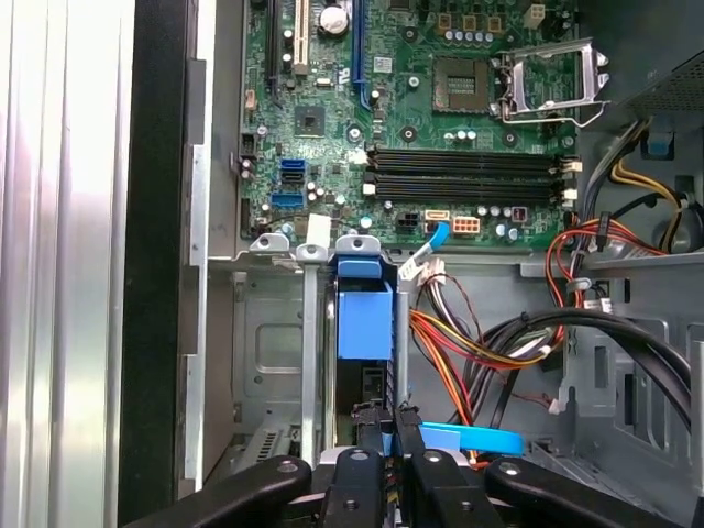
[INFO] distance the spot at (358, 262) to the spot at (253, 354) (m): 0.185
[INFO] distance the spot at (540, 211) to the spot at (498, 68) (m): 0.110
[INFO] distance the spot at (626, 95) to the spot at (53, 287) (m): 0.421
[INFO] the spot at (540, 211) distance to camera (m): 0.320
